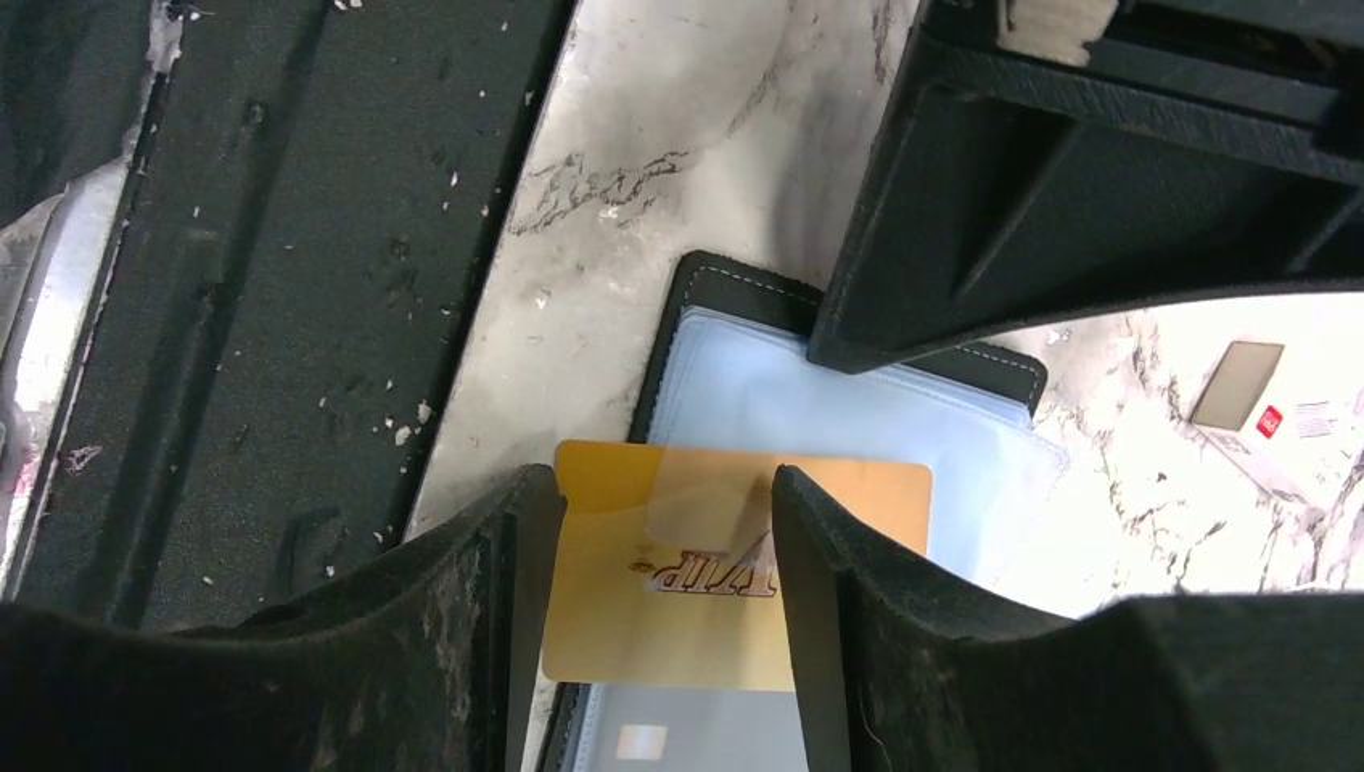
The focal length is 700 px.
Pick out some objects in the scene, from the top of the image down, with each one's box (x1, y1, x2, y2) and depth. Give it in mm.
black plastic stand: [809, 0, 1364, 372]; 97 mm
clear plastic bag: [648, 309, 1068, 585]; 158 mm

